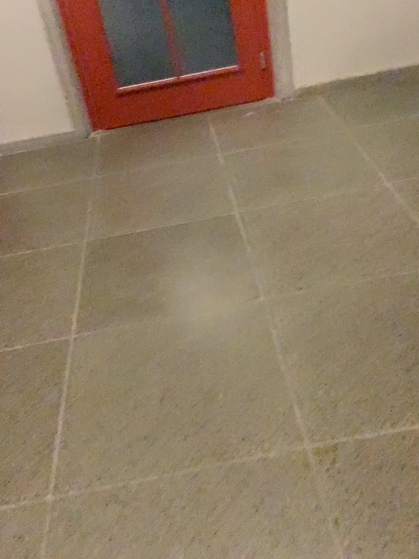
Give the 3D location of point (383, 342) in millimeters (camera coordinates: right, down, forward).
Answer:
(547, 197, 1986)

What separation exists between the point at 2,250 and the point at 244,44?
1915 millimetres

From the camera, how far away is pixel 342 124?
11.3 ft

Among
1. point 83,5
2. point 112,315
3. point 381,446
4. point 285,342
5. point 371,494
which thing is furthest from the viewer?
point 83,5

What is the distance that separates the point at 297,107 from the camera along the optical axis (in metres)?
3.75

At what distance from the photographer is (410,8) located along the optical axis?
3666 mm

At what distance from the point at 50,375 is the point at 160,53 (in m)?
2.34

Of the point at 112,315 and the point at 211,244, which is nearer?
the point at 112,315

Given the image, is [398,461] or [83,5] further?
[83,5]

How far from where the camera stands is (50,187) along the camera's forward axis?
336 cm

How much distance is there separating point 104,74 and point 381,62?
170 cm

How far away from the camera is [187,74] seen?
382 centimetres

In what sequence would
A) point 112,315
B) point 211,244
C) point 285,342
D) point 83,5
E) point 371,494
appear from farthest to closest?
point 83,5 → point 211,244 → point 112,315 → point 285,342 → point 371,494

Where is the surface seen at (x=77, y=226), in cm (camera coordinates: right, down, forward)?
(-61, -25, 294)

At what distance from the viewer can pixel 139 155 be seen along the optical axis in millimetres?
3544

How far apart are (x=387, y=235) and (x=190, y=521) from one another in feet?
4.57

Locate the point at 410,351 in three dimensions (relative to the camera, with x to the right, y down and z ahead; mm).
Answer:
(614, 219, 1933)

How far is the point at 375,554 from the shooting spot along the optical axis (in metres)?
1.43

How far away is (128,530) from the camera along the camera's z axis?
1588 mm

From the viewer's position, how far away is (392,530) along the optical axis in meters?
1.47

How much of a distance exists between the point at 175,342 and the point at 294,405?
0.50 m

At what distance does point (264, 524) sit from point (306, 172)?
6.19 ft
